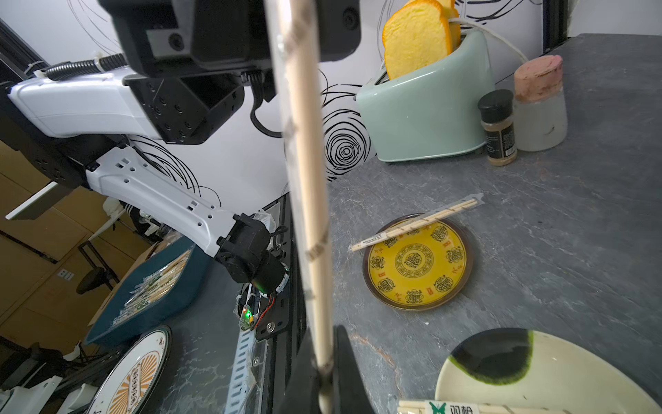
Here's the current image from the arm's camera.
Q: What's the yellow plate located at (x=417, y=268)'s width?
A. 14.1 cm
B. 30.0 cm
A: A
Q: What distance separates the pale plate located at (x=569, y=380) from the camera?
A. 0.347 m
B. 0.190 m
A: B
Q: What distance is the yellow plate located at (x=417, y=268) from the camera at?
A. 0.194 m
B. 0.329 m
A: B
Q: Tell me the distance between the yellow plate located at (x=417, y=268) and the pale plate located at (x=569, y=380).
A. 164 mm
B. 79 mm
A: A
